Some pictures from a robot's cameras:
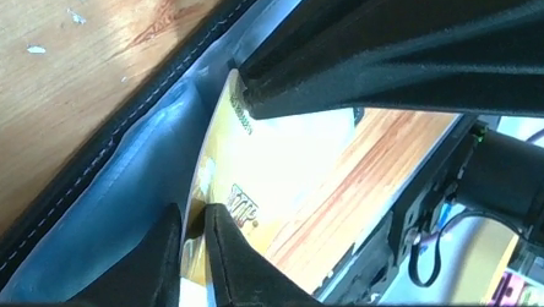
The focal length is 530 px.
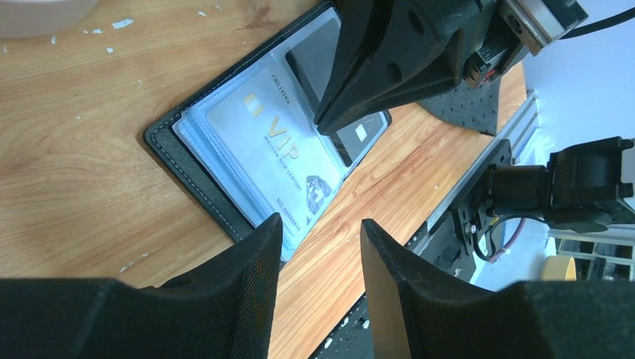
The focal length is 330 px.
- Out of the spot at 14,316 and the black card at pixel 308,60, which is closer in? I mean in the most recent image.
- The spot at 14,316.
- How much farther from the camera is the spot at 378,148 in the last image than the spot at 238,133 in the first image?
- 11.5 cm.
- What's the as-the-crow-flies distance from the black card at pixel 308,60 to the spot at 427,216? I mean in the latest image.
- 19.8 cm.
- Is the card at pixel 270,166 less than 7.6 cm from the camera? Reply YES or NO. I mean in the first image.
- NO.
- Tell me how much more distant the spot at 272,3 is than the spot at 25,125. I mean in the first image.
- 5.0 cm.
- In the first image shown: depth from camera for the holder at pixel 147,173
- 13.3 cm.
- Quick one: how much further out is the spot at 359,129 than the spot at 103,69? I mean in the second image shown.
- 10.0 cm.
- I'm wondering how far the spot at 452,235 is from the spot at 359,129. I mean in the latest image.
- 20.2 cm.
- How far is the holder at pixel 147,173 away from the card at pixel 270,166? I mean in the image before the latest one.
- 5.3 cm.
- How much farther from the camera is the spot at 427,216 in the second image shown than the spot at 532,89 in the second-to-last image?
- 18.9 cm.
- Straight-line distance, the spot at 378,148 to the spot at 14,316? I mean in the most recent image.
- 24.9 cm.
